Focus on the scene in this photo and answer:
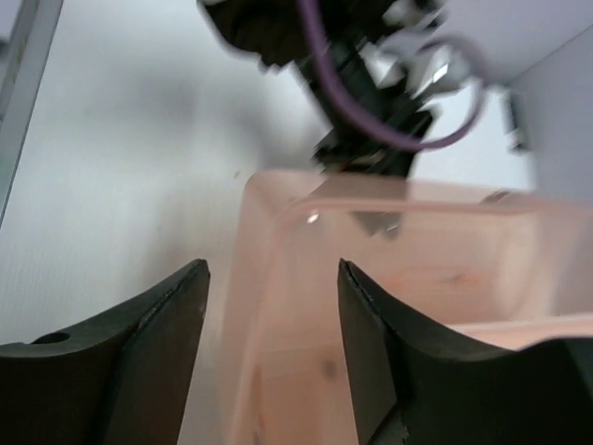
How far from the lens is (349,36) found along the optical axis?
11.45 inches

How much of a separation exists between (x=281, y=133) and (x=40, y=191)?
26.2cm

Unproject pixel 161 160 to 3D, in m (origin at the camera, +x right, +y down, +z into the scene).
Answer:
(-0.143, -0.066, 0.409)

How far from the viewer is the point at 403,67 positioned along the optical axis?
0.355 m

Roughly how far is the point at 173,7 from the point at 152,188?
0.769 ft

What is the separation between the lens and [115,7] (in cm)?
43.8

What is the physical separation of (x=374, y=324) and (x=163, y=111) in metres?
0.402

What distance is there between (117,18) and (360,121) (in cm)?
32.2

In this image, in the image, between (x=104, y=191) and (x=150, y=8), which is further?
(x=150, y=8)

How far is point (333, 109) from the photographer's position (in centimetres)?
32.0

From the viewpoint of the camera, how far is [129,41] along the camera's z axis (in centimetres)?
43.3

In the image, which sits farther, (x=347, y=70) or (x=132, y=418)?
(x=347, y=70)

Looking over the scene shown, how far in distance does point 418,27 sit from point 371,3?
0.043 m

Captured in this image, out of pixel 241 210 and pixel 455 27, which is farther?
pixel 455 27

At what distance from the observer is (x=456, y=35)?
0.618 metres

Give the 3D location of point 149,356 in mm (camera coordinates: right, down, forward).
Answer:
(-33, 30, 86)

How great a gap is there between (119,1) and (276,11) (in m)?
0.307

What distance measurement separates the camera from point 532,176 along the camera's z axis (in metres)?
0.645

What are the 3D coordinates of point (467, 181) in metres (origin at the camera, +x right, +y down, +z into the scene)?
(0.252, -0.061, 0.580)

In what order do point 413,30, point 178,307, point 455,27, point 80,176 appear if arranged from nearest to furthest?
1. point 178,307
2. point 413,30
3. point 80,176
4. point 455,27

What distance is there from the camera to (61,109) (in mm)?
384

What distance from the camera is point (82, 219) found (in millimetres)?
364

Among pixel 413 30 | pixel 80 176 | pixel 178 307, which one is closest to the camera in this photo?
pixel 178 307
